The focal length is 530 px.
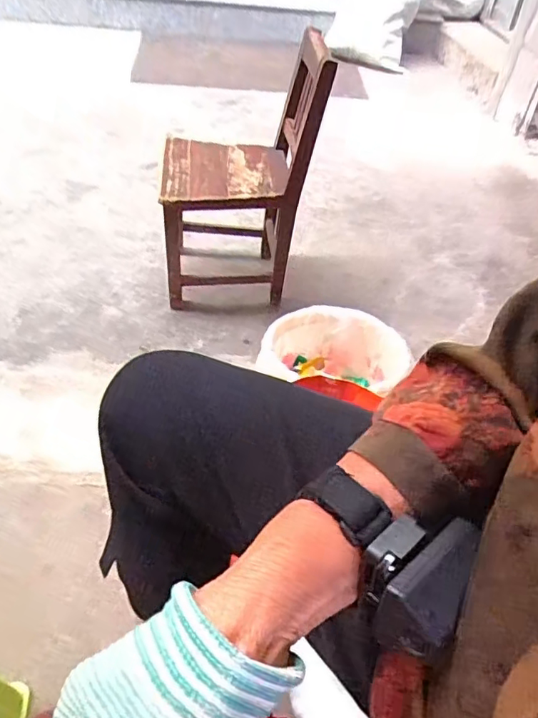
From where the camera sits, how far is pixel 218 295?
126.0cm

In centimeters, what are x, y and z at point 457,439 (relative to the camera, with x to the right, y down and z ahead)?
(10.0, 4.3, 27.9)

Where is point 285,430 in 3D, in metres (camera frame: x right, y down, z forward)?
(0.013, 0.057, 0.421)

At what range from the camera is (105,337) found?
3.857 feet

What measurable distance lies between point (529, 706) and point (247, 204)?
1.03 meters

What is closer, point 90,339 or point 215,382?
point 215,382

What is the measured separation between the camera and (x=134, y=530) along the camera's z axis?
0.49 m

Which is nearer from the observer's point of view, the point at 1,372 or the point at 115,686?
the point at 115,686

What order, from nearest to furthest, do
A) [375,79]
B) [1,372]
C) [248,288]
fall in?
[1,372]
[248,288]
[375,79]

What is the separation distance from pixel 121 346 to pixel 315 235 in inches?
25.96

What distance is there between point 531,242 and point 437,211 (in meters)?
0.28

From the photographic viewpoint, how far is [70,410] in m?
1.05

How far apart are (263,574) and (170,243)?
998mm

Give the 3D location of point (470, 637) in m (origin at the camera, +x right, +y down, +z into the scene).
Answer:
(0.083, 0.115, 0.217)

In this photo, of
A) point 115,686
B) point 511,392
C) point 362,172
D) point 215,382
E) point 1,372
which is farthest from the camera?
point 362,172

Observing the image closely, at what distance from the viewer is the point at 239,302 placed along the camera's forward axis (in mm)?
1283

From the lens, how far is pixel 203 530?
1.472 feet

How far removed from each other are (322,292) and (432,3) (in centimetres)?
155.7

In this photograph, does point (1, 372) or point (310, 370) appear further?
point (1, 372)

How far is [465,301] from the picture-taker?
1.33 meters

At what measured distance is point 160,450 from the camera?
43.8 cm

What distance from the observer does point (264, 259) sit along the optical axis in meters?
1.41

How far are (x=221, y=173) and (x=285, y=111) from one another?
0.23m
